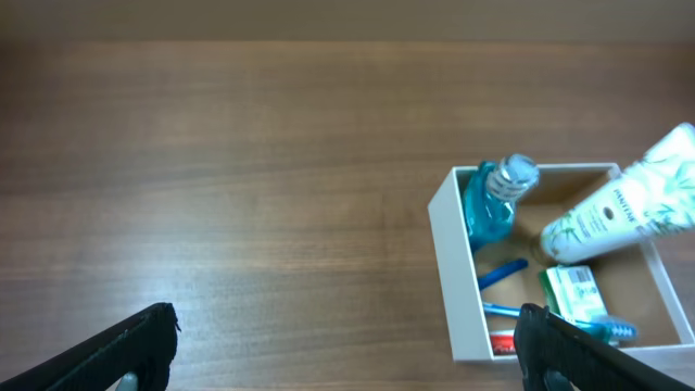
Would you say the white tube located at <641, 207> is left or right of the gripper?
right
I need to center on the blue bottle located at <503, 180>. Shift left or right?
right
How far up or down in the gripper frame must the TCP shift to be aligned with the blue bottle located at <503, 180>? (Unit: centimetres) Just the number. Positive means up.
-4.2
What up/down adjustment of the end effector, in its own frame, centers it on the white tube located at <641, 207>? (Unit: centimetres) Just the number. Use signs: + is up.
-6.6
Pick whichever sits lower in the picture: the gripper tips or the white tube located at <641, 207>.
the gripper tips
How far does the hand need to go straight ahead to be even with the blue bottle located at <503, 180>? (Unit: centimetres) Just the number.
19.2
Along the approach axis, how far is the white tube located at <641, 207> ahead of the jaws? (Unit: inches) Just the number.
7.5
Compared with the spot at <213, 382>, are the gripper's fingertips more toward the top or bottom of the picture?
top
